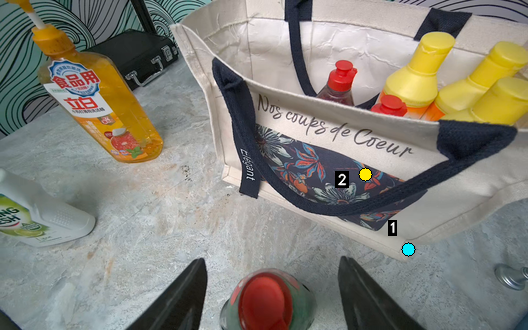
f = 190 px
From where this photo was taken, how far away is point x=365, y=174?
Around 8.4 inches.
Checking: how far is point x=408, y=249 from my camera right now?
Around 11.5 inches.
